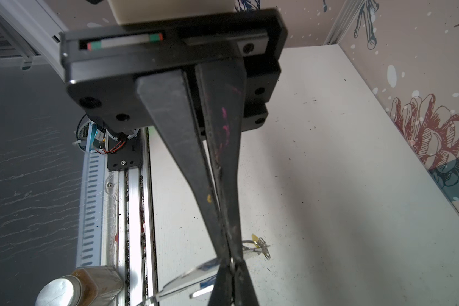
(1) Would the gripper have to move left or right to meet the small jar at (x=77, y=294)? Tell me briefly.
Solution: Pretty sure it's left.
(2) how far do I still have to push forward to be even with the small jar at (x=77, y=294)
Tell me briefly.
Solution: I'd say 7.5 cm.
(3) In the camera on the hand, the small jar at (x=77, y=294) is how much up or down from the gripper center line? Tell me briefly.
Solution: 15.2 cm down relative to the gripper axis.
